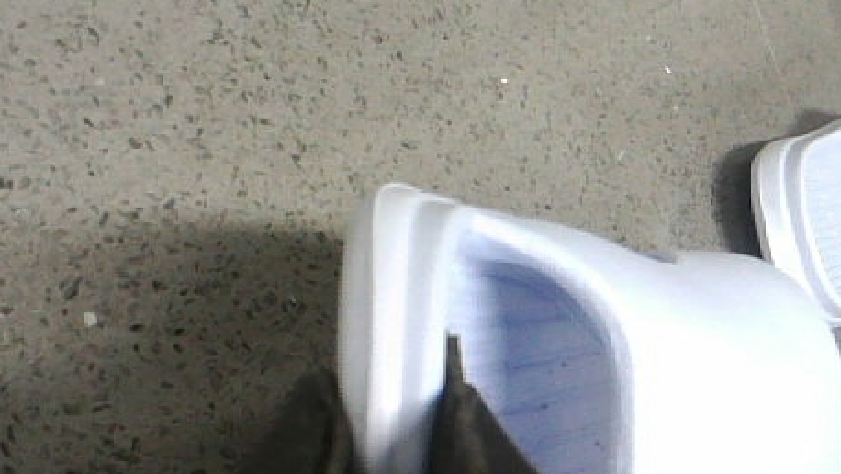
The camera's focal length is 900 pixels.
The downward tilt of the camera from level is 45 degrees.
